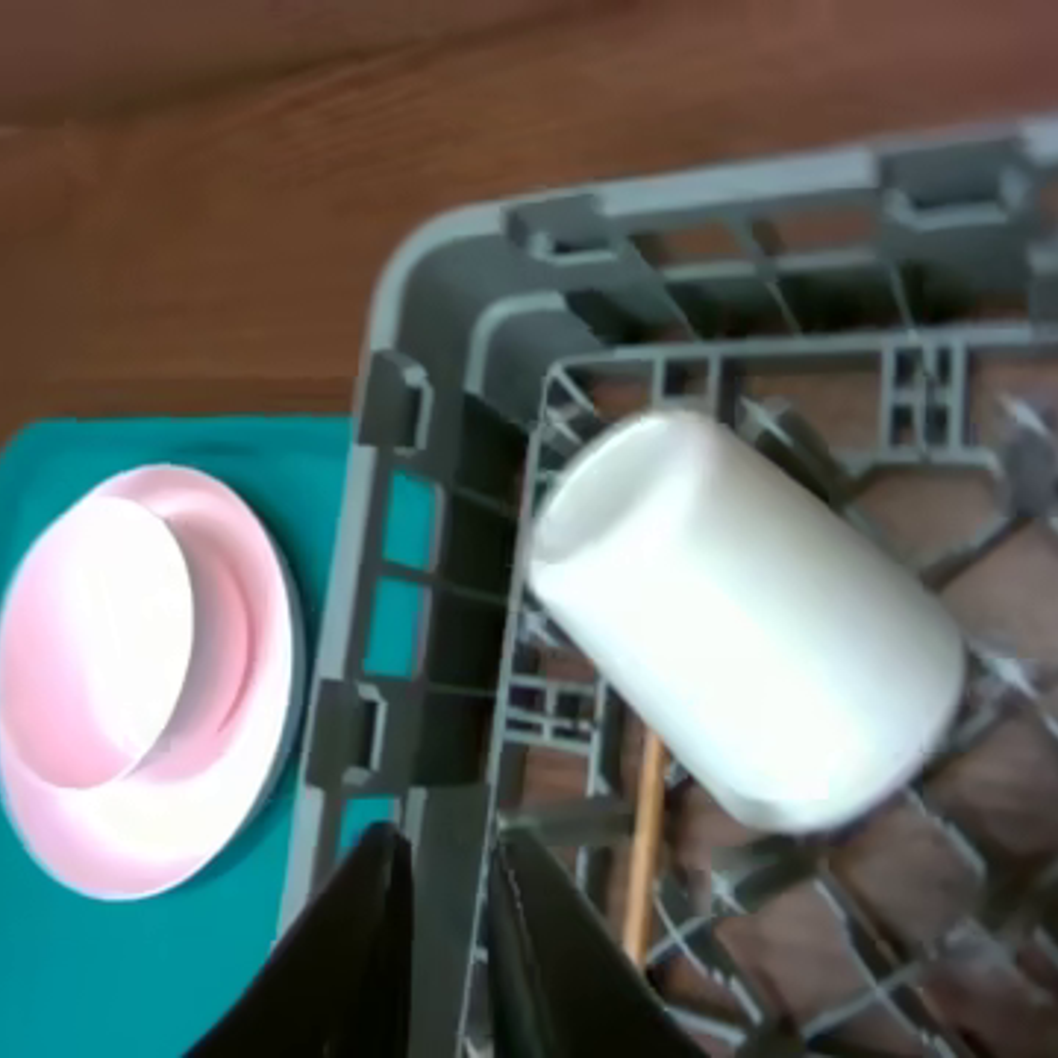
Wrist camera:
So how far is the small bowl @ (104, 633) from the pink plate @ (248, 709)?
4.0 inches
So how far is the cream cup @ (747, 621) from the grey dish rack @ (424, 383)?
5.0 inches
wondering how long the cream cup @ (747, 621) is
3.9 inches
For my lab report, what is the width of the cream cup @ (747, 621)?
2.4 inches
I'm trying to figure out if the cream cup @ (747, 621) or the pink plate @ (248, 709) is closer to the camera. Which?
the cream cup
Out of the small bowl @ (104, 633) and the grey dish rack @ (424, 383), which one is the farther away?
the small bowl
